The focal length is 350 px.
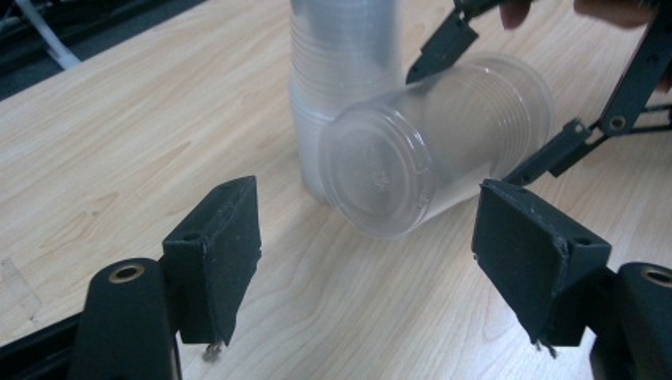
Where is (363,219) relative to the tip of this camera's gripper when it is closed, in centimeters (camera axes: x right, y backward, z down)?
(0.1, -2.0, 0.4)

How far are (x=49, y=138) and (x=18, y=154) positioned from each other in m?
0.027

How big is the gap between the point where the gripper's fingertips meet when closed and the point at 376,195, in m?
0.015

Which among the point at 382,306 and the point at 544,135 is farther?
the point at 382,306

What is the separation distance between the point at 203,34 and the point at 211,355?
1.183 feet

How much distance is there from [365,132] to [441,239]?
153 millimetres

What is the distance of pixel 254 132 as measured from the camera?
313mm

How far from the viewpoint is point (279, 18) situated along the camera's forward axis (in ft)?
1.395

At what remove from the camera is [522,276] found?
80 millimetres

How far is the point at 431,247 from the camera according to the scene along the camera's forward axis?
0.243 m

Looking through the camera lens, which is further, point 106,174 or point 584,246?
point 106,174

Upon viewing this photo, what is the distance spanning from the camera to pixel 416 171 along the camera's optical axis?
0.375 feet

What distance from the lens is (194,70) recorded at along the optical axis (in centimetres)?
36.9

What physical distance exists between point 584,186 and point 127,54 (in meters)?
0.473

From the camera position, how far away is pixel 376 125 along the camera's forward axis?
0.384ft

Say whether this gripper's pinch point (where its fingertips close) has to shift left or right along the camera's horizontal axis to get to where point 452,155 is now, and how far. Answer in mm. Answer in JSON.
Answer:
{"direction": "right", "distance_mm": 32}

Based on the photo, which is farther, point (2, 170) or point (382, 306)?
point (2, 170)

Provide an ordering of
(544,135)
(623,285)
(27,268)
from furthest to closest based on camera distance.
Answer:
(27,268), (544,135), (623,285)

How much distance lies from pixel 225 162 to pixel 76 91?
0.658 feet

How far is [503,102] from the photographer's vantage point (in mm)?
152

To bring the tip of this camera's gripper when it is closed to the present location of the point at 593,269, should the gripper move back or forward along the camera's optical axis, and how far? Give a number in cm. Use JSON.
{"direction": "back", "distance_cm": 4.6}

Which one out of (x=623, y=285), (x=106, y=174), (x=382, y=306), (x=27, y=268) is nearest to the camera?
(x=623, y=285)

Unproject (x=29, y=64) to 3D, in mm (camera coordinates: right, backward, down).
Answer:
(-1241, -1384, -513)

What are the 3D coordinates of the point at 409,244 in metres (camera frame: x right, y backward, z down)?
(0.052, -0.245, 0.038)

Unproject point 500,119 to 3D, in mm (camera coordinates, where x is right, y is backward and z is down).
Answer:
(71, -148, -31)

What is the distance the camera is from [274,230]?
0.254 meters

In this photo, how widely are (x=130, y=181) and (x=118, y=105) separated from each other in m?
0.106
